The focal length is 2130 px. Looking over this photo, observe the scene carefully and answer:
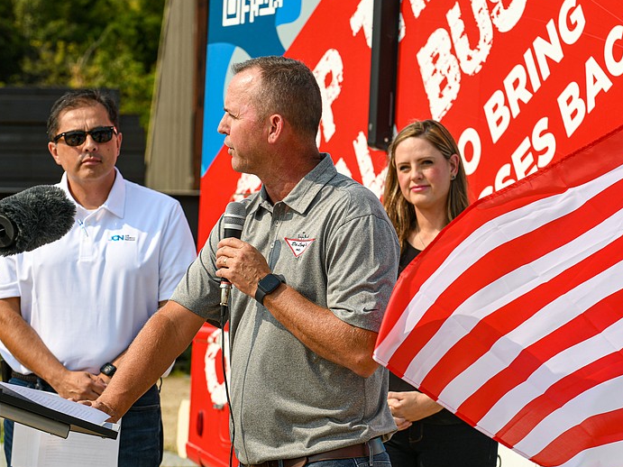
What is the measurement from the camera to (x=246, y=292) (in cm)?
543

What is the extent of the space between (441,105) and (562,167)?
252cm

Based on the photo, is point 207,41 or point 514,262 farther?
point 207,41

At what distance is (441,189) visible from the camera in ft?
24.4

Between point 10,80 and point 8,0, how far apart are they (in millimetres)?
10544

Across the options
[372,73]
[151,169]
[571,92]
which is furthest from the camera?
[151,169]

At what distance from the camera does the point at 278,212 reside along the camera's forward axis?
5.77 metres

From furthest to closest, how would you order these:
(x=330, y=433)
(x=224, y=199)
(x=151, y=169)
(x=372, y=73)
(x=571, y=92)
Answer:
(x=151, y=169) > (x=224, y=199) > (x=372, y=73) > (x=571, y=92) > (x=330, y=433)

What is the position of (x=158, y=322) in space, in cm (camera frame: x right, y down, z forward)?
(-45, 26, 625)

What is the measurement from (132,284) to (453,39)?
1.54 meters

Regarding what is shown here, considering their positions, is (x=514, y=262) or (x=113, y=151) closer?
(x=514, y=262)

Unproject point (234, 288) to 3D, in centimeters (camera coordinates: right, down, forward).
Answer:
(-21, 15, 585)

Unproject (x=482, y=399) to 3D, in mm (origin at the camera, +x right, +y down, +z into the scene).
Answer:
(458, 445, 5699)

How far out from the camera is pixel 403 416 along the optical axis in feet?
23.1

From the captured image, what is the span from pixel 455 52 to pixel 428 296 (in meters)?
2.61

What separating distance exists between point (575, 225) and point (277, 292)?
89cm

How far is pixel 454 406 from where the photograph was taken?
226 inches

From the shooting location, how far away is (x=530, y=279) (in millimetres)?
5708

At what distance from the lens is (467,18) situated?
8.02 meters

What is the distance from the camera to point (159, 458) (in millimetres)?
7930

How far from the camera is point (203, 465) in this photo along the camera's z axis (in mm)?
12475

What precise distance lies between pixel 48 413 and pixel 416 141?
8.20 feet
